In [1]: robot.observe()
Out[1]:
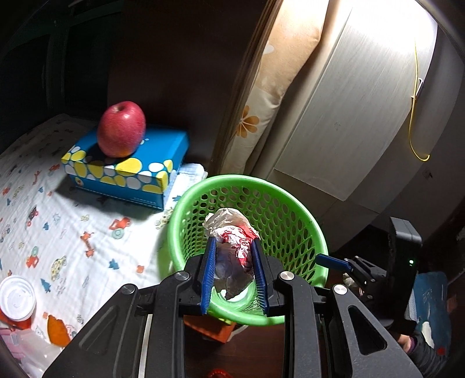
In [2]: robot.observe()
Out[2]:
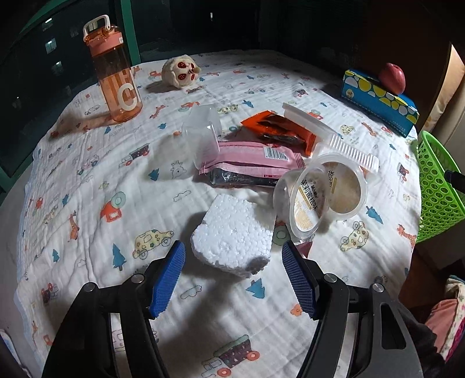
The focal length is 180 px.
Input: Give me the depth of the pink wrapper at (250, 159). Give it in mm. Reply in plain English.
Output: The pink wrapper at (250, 159) sits 199 millimetres from the camera.
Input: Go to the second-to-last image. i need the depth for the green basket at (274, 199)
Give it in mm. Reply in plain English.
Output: Along the camera's viewing axis, the green basket at (274, 199) is 368 millimetres out.
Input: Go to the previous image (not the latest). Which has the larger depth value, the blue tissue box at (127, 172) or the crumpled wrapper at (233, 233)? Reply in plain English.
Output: Given the blue tissue box at (127, 172) and the crumpled wrapper at (233, 233), the farther one from the lens is the blue tissue box.
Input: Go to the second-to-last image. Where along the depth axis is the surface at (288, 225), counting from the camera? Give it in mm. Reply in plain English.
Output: Relative to the camera, the surface at (288, 225) sits at a depth of 371 millimetres.
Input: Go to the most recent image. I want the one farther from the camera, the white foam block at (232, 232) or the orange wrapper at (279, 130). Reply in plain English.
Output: Looking at the white foam block at (232, 232) and the orange wrapper at (279, 130), the one further back is the orange wrapper.
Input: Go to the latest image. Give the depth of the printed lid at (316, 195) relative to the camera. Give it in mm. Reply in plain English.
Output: Relative to the camera, the printed lid at (316, 195) sits at a depth of 163 millimetres.
